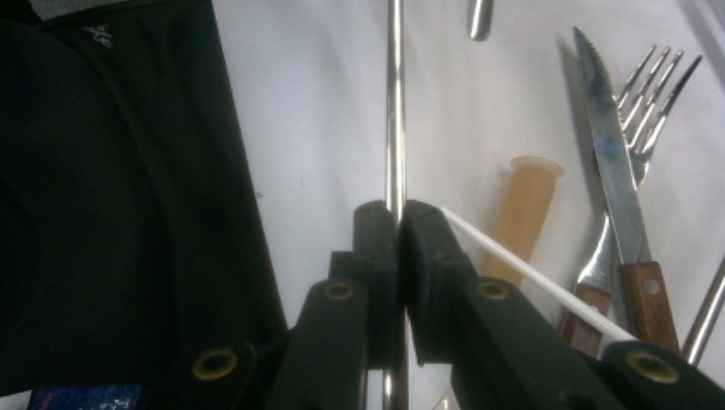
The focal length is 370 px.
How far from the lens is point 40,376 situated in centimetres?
18.7

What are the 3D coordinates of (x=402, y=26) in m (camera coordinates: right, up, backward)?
(0.019, 0.083, -0.172)

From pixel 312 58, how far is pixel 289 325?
0.410ft

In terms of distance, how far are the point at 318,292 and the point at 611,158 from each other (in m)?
0.150

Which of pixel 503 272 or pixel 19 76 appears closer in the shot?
pixel 503 272

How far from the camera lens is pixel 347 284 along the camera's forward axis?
0.072m

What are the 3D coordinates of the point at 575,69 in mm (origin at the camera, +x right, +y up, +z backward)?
(101, 65, -175)

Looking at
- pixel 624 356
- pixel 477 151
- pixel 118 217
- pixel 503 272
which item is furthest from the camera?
pixel 118 217

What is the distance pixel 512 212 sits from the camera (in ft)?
0.495

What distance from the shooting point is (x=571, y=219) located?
162mm

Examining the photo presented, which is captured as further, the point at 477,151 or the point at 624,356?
the point at 477,151

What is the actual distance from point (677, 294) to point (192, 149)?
265 millimetres

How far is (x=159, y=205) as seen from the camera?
0.727 feet

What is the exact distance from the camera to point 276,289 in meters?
0.163

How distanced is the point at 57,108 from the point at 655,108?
32.8cm

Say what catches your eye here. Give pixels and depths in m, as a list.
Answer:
- wooden-handled serrated knife (613, 161): 0.158 m
- white table (325, 103): 0.176 m
- steel fork (654, 94): 0.169 m
- amber plastic tube (525, 219): 0.149 m

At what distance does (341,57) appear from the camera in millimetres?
181

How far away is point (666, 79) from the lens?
17.0 cm
